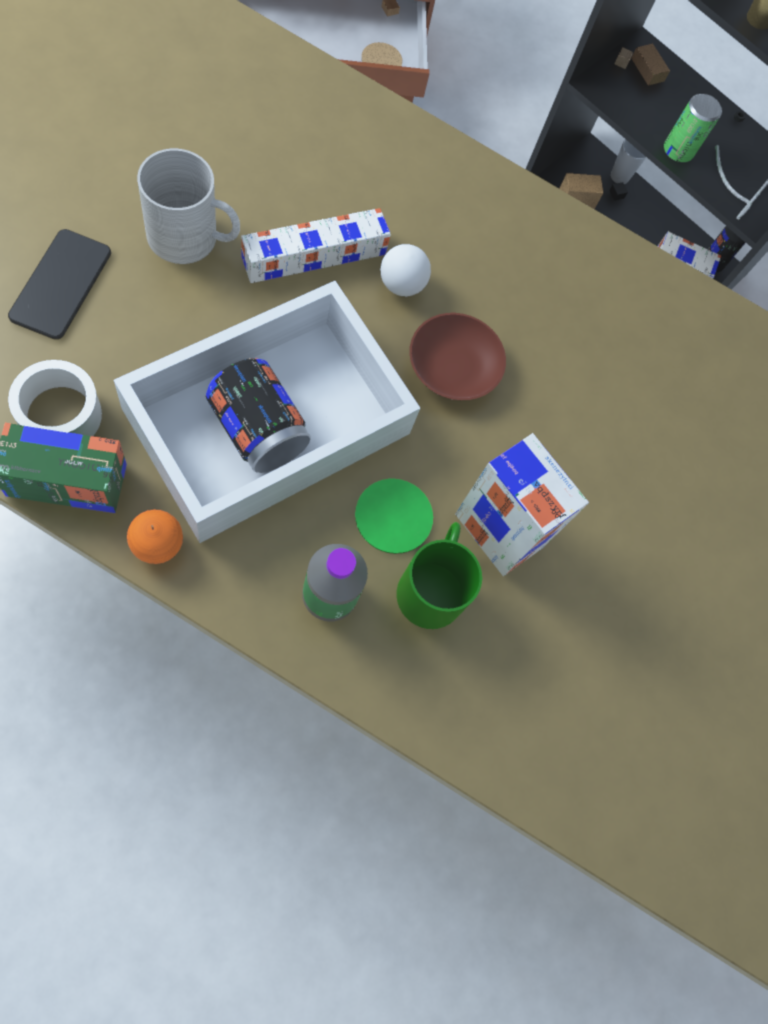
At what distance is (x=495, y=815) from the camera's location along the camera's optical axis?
1.039 m

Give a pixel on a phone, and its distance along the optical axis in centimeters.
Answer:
[59,284], 116.1 centimeters

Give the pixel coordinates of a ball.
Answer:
(405, 270)

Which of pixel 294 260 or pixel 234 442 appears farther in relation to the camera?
pixel 294 260

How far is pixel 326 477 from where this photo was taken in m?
1.134

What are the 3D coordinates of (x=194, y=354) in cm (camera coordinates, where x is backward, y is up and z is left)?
(-108.1, 18.7, 22.5)

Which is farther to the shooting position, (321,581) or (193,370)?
(193,370)

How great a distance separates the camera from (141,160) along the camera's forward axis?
1251 mm

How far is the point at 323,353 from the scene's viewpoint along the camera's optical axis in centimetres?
118.9

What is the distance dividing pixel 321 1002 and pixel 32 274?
1.249 m

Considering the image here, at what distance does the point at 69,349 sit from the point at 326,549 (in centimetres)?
43.7

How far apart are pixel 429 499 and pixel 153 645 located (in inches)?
31.25

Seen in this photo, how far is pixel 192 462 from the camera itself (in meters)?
1.112

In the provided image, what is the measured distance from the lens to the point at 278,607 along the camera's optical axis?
107.0 cm

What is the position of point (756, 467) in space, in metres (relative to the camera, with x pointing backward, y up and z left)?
(-1.229, 0.060, -0.502)

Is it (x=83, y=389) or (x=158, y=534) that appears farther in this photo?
(x=83, y=389)

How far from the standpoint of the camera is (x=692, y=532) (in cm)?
118.2

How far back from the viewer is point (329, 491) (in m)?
1.128

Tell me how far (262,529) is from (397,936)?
0.899m
